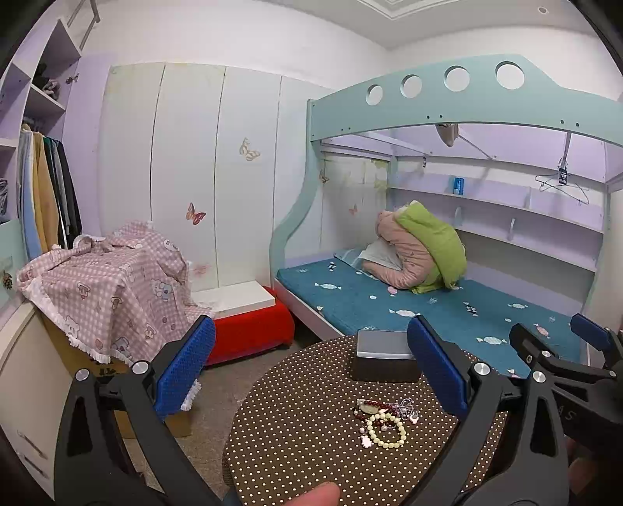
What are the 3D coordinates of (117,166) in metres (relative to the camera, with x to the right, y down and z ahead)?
(-1.094, -0.474, 0.949)

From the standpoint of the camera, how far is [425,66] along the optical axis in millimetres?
719

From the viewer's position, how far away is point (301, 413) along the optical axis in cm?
35.0

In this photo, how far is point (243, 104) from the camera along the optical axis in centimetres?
126.6

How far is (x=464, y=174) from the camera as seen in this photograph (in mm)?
1507

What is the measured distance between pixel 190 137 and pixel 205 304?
981 mm

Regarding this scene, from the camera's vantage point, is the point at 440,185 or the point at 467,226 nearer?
the point at 467,226

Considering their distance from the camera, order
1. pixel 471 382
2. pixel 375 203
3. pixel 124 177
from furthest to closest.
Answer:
1. pixel 375 203
2. pixel 124 177
3. pixel 471 382

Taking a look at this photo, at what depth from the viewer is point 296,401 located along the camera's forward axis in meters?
0.376

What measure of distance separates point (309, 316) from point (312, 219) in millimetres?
755

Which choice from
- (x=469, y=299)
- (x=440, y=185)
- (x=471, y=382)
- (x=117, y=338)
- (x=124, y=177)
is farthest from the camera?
(x=440, y=185)

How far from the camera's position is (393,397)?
376 mm

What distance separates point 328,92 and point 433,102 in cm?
106.3

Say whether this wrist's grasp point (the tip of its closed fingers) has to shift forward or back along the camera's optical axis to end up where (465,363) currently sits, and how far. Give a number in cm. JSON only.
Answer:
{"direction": "back", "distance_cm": 6.2}

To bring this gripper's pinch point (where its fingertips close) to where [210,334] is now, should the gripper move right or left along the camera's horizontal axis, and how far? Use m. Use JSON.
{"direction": "left", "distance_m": 0.050}

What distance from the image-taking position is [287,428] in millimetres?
314

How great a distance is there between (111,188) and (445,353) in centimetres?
152.8

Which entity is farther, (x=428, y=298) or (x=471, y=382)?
(x=428, y=298)

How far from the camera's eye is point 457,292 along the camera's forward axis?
137.9cm

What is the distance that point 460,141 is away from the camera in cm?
145.0

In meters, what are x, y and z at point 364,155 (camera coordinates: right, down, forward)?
(0.439, -0.795, 1.848)

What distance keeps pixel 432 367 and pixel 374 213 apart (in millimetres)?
2125

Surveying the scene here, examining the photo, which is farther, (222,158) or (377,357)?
(222,158)

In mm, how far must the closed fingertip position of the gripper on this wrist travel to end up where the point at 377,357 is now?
344

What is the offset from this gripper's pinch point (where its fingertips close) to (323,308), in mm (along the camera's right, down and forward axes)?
(64, 274, 1116)

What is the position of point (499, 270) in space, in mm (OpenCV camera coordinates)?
(1374, 147, 1351)

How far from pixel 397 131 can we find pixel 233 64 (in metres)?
1.535
